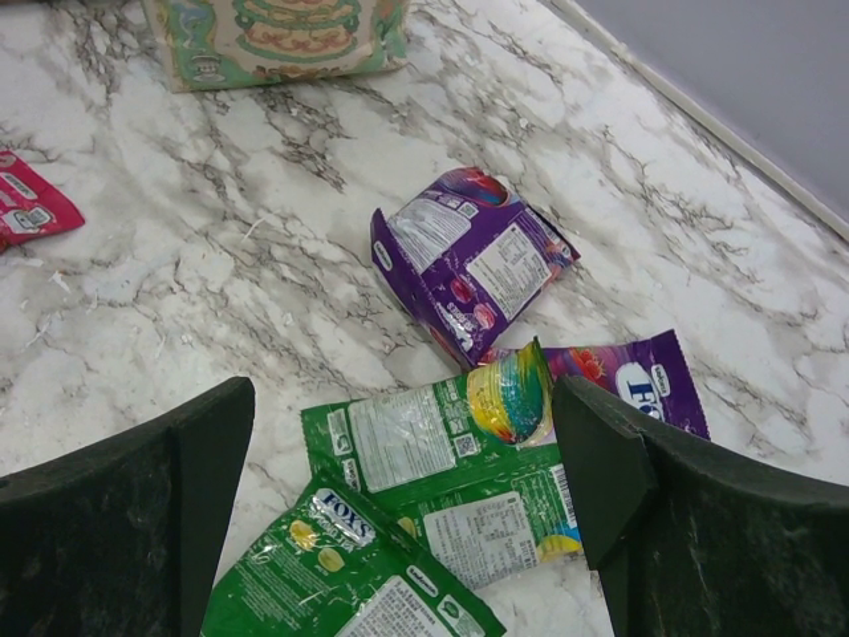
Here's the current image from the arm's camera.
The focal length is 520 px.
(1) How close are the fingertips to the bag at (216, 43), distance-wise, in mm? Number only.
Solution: 364
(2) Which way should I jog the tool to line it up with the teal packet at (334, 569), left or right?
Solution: left
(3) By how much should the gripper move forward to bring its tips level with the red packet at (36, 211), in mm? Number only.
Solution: 214
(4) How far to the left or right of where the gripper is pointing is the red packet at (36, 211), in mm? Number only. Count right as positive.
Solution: -265
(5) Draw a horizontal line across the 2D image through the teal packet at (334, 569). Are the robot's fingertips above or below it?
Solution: above
